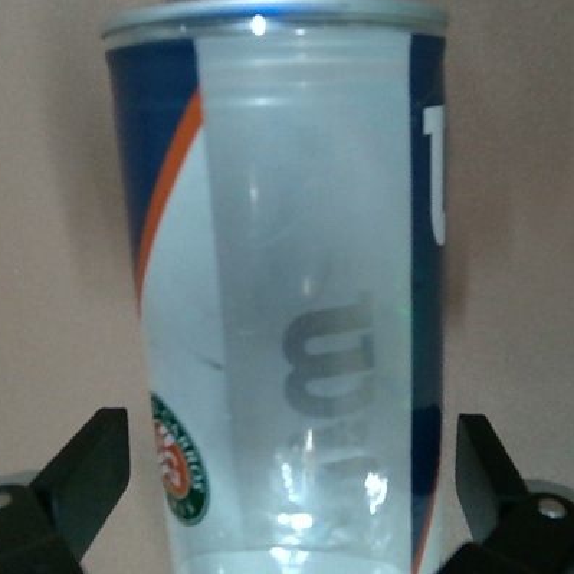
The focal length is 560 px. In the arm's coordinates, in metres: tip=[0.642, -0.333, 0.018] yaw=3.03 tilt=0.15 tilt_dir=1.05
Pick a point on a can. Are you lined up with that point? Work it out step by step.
Can: pixel (295, 287)
Going straight down, the gripper lands at: (301, 402)
Gap right in the image ≈ 0.009 m
Gap up in the image ≈ 0.064 m
Image right, in the arm's axes = (cos(yaw), sin(yaw)) = (cos(3.03), sin(3.03)) = (-0.994, 0.111)
Image up, in the arm's axes = (-sin(yaw), cos(yaw)) = (-0.111, -0.994)
Move = gap right · image right + gap up · image up = 0.009 · (-0.994, 0.111) + 0.064 · (-0.111, -0.994) = (-0.016, -0.063) m
Target = tip + move = (0.642, -0.333) + (-0.016, -0.063) = (0.626, -0.396) m
Distance to move = √((-0.016)² + (-0.063)²) = 0.065 m
Lined up (within 0.02 m)? 0.065 ≥ 0.02, so no
